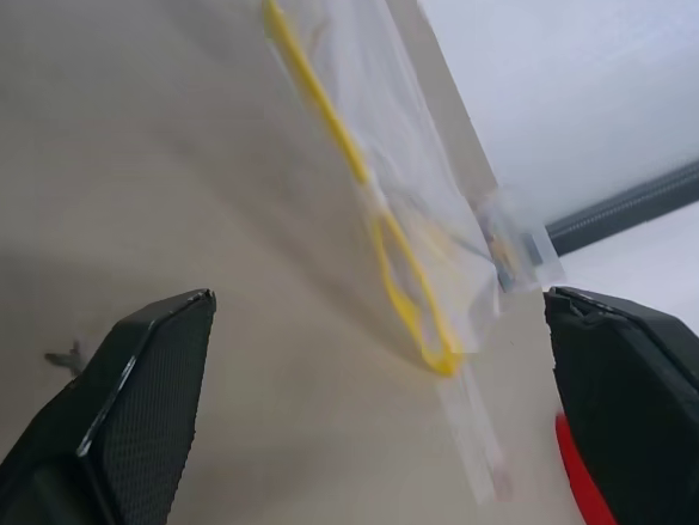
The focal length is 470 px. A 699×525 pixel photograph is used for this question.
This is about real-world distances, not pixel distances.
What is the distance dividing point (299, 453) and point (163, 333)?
71 millimetres

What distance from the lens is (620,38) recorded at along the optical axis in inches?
31.27

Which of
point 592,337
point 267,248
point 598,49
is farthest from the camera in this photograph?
point 598,49

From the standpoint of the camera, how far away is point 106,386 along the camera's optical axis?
0.062 metres

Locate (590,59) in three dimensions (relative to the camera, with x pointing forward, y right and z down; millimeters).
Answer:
(815, 418, -353)

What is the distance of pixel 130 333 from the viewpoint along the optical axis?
0.071 metres

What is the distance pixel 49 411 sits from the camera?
0.059 m

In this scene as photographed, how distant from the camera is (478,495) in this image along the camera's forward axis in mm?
229

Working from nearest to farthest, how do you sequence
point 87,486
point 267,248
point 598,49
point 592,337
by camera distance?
1. point 87,486
2. point 592,337
3. point 267,248
4. point 598,49

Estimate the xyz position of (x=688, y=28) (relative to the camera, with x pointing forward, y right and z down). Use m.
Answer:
(0.766, 0.550, -0.380)

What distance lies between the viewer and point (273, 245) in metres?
0.166

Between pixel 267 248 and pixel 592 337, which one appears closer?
pixel 592 337

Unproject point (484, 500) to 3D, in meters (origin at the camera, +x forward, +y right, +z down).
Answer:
(0.232, 0.066, 0.116)

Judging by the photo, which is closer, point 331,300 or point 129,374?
point 129,374

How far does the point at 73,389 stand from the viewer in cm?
6.2

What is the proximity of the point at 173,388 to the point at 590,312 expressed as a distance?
0.241 ft

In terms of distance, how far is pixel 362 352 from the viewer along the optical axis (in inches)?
7.37

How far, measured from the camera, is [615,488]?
0.242ft

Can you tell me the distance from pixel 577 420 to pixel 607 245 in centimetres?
86.1

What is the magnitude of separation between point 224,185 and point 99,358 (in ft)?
0.327

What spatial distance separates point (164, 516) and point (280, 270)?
0.099 meters

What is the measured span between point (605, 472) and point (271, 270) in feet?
0.365
